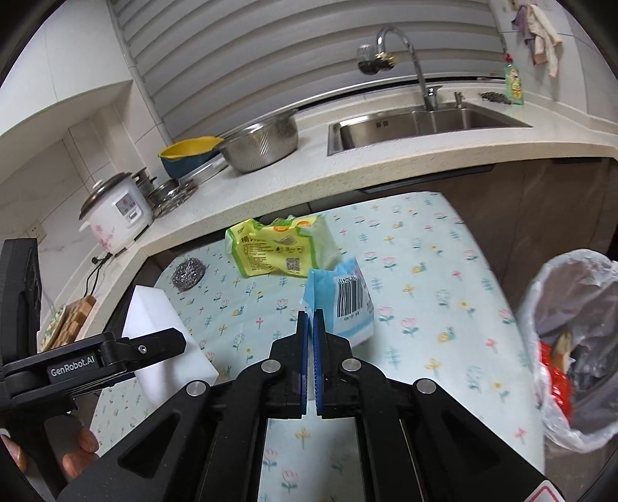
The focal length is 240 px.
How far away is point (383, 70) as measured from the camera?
18.99 inches

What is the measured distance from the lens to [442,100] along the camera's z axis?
0.687 meters

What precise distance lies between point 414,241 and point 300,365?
27.9 cm

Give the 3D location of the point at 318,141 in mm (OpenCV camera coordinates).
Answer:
(23, -341, 637)

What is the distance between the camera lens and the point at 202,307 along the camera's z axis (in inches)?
14.91

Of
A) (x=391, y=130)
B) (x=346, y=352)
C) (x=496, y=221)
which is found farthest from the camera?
(x=391, y=130)

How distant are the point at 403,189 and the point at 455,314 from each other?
10.97 inches

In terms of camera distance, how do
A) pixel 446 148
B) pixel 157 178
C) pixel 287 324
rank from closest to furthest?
pixel 287 324, pixel 446 148, pixel 157 178

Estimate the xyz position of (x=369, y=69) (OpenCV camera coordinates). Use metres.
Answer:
(0.164, -0.536, 0.502)

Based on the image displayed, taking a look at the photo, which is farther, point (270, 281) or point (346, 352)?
point (270, 281)

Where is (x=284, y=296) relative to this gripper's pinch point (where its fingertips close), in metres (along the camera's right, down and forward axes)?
(-0.038, 0.015, 0.198)

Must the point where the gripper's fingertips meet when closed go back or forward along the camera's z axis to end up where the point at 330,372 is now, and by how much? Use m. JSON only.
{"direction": "back", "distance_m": 0.050}

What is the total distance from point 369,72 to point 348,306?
0.681m

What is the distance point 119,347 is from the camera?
0.087 m

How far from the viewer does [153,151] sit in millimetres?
938

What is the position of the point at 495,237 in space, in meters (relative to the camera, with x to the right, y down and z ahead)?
(0.470, -0.056, 0.475)

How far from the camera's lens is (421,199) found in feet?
1.253

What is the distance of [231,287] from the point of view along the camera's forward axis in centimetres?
39.0

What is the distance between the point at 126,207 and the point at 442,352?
0.857 meters

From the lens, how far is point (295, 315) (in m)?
0.294

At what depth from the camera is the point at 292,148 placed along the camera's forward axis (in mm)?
625

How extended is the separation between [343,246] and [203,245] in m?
0.381

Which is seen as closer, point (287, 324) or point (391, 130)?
point (287, 324)

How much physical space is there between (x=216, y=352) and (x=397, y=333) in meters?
0.231

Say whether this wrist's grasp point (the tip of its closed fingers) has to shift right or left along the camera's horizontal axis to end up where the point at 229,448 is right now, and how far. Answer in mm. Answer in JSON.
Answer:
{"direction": "left", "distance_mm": 22}

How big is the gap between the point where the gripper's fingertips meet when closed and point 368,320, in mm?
62

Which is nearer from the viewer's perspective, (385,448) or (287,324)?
(385,448)
